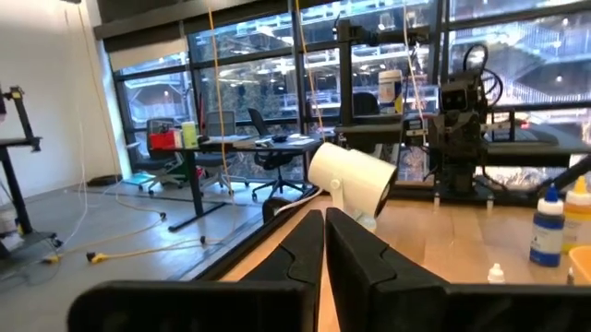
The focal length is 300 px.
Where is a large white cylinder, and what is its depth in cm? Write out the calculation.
Location: (364, 173)
Opposite edges: (311, 160), (387, 192)
Apparent size = √((387 − 311)² + (192 − 160)²) = 82 px
Actual size ≈ 15.3 cm
Depth = focal length × actual size ÷ apparent size = 300 × 15.3 ÷ 82 = 56.0 cm
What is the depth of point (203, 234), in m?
2.794
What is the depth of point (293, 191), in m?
3.702
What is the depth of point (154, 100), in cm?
440.3
